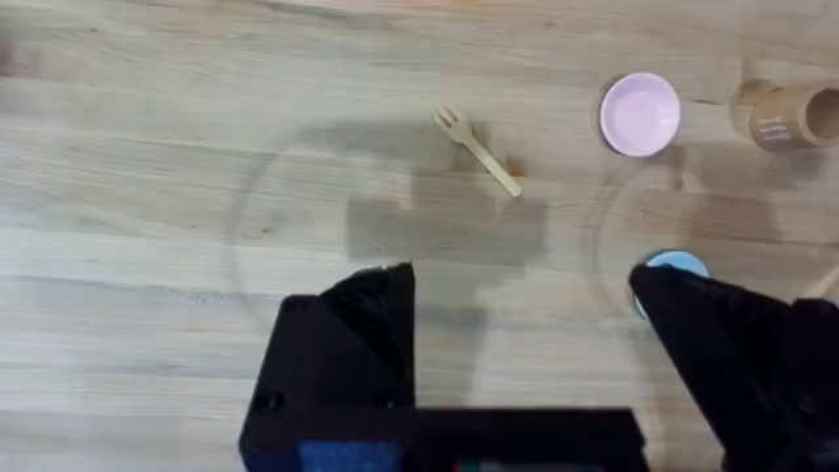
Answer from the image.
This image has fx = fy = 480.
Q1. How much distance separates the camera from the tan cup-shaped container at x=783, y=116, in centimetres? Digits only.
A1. 44.1

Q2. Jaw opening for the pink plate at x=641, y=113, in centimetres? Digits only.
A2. 8.2

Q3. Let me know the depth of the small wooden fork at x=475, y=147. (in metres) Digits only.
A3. 0.465

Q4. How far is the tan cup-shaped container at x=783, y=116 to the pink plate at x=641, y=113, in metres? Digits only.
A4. 0.122

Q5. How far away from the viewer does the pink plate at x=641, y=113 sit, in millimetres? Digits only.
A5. 469

